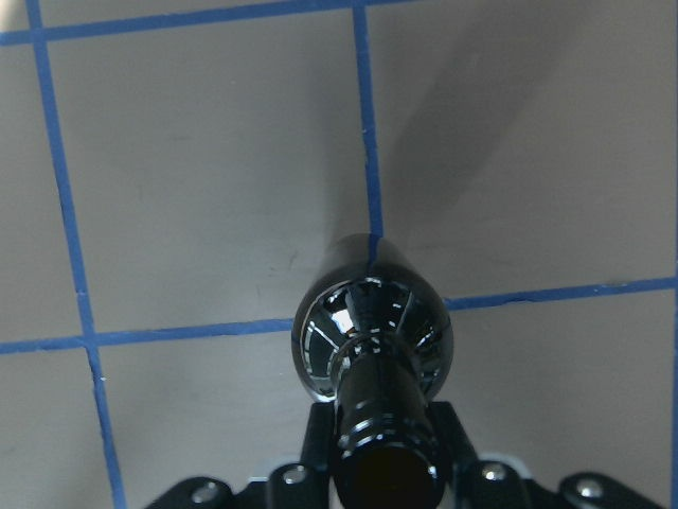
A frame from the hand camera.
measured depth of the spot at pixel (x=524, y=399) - 16 in.
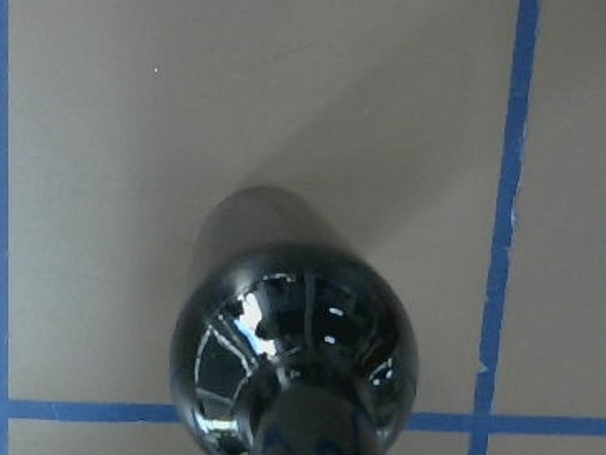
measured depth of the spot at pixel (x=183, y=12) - 14 in.
